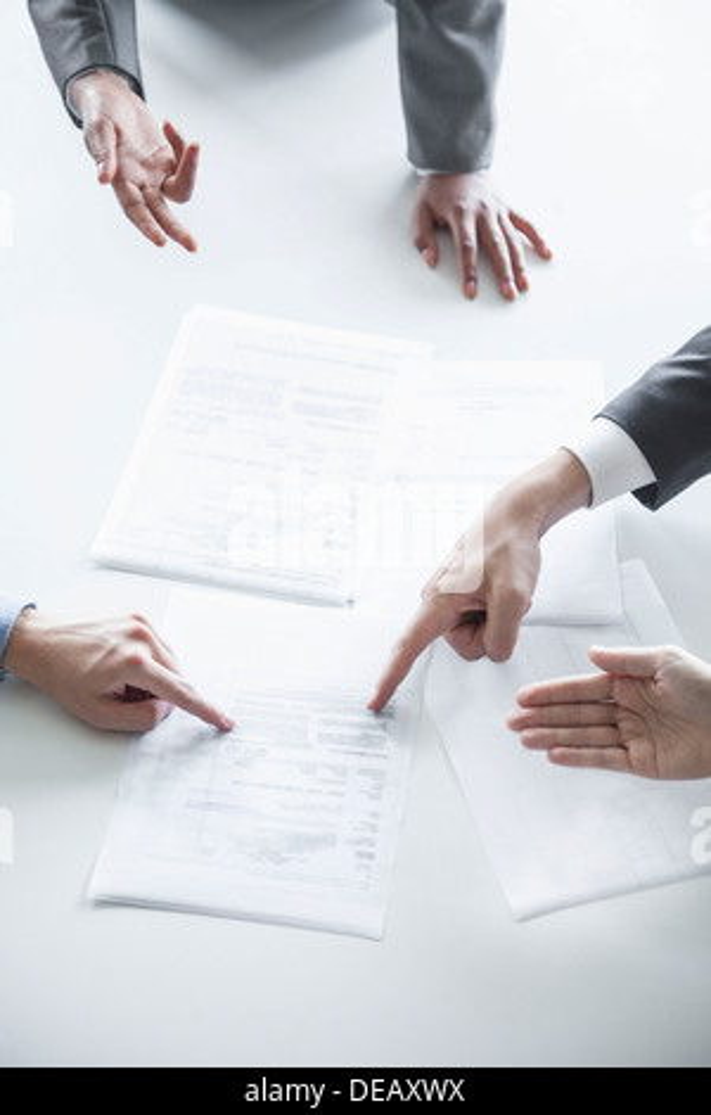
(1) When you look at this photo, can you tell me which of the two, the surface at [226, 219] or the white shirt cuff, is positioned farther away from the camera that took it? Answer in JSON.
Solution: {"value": "surface at [226, 219]"}
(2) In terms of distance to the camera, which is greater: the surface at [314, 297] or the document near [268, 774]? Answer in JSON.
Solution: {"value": "surface at [314, 297]"}
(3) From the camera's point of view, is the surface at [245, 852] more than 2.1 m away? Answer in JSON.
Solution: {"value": false}
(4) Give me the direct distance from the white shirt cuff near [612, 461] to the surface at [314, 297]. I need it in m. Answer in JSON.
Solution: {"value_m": 0.36}
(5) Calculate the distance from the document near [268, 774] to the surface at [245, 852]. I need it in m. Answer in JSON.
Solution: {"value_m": 0.07}
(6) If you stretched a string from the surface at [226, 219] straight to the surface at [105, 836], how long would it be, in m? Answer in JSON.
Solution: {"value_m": 0.69}
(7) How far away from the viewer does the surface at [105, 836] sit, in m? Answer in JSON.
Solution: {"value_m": 1.26}
